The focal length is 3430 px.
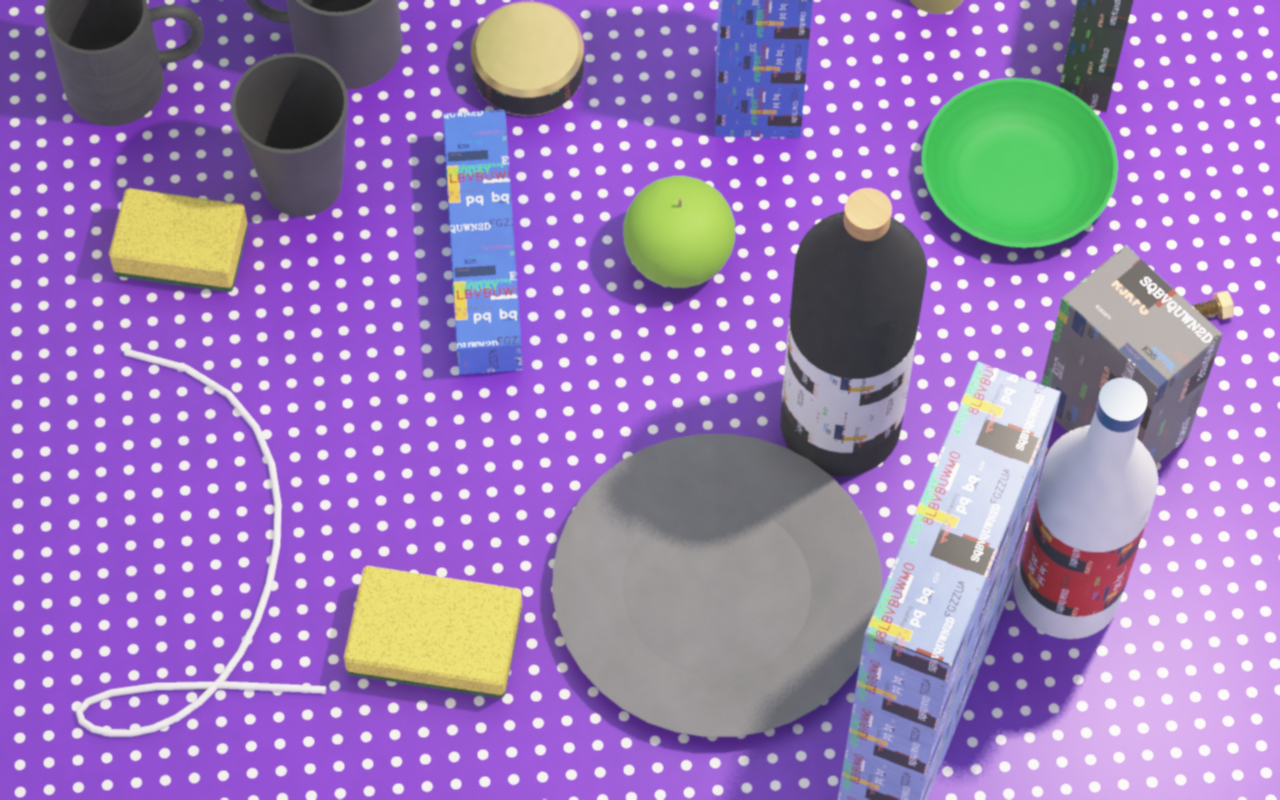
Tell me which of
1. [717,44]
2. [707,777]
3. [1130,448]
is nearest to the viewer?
[1130,448]

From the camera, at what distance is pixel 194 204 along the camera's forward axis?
99.38 inches

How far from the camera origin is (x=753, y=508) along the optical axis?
2.45 m

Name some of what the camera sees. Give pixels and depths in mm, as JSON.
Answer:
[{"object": "bowl", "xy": [1019, 162], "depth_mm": 2577}, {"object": "can", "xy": [527, 58], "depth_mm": 2580}]

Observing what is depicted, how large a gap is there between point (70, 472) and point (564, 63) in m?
0.48

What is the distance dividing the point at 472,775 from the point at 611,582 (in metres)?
0.17

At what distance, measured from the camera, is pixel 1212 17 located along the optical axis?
2.64 meters

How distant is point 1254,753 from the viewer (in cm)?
237.2

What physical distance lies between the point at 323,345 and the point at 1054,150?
22.34 inches

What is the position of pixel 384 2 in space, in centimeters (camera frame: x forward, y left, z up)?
(253.3, 18.8, 29.3)

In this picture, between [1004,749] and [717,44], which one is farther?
[717,44]

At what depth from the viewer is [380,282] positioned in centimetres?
253.4

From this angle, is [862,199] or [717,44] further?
[717,44]

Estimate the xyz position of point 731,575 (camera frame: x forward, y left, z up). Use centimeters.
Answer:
(242.6, -6.5, -12.4)

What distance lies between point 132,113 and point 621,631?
0.56 metres

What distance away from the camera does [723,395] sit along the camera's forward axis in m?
2.49

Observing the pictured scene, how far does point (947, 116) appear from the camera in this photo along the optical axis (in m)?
2.57

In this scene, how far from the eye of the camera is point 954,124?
2.58 metres
